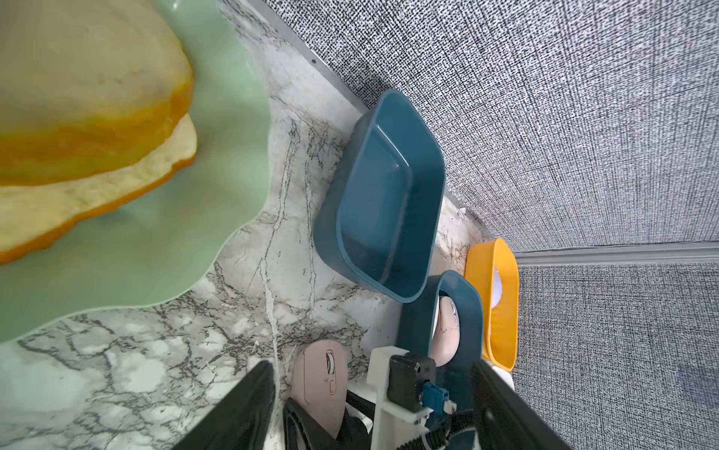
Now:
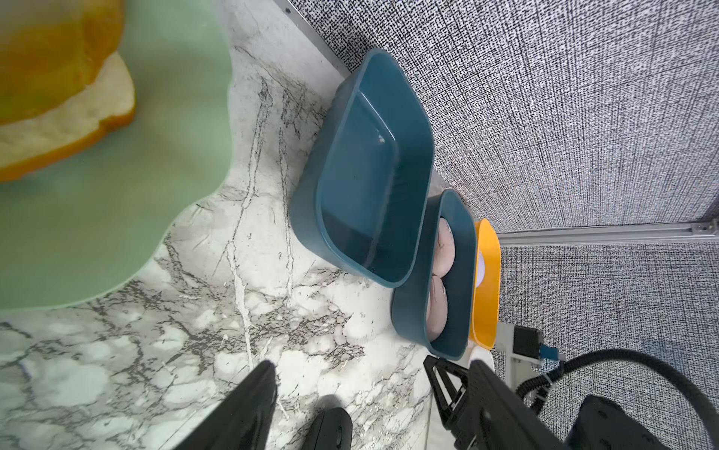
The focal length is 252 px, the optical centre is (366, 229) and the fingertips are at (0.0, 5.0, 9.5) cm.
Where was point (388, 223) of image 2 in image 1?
[402, 242]
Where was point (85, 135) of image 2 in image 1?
[162, 176]
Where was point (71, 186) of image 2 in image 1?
[149, 214]
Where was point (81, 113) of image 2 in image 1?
[161, 159]
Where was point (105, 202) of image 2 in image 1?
[172, 227]
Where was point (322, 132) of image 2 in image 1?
[342, 162]
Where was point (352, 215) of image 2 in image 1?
[369, 235]
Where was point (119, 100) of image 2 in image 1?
[186, 148]
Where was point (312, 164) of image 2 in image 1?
[333, 190]
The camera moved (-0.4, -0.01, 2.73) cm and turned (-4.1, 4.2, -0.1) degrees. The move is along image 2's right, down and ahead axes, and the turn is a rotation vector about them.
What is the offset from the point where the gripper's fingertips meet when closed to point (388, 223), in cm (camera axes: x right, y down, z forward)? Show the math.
In image 1: (402, 242)
Lens distortion: small
With the camera's turn undone = (402, 242) rotated by (4.1, -4.2, 0.1) degrees = (383, 224)
Shift in x = 383 − 388 = -5 px, too small to triangulate
Depth by eye ≈ 35.6 cm
Right of the camera = (x − centre x) × depth ÷ focal length = (388 − 366) × 35.6 ÷ 252 = 3.1 cm
Down from the camera = (y − centre y) × depth ÷ focal length = (223 − 229) × 35.6 ÷ 252 = -0.8 cm
Offset = (right, down, depth) − fingertips = (3.1, -0.8, 35.6) − (0.0, 5.0, 9.5) = (3.1, -5.8, 26.1) cm
Between the fingers? no
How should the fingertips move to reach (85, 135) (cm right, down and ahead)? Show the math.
In image 1: (162, 176)
Lens distortion: small
With the camera's turn undone = (162, 176) rotated by (4.1, -4.2, 0.1) degrees = (125, 152)
Shift in x = 125 − 85 = 40 px
Pixels from centre = 125 − 366 = -241 px
Depth = (focal length × move right − pixels from centre × move ahead) ÷ shift = (252 × (-0.4) − (-241) × 2.73) ÷ 40 = (-100.8 − (-657.93)) ÷ 40 = 557.13 ÷ 40 = 13.9 cm
Right of the camera ≈ -15.5 cm
Down from the camera ≈ -4.8 cm
Offset = (right, down, depth) − fingertips = (-15.5, -4.8, 13.9) − (0.0, 5.0, 9.5) = (-15.5, -9.8, 4.4) cm
Between the fingers? no
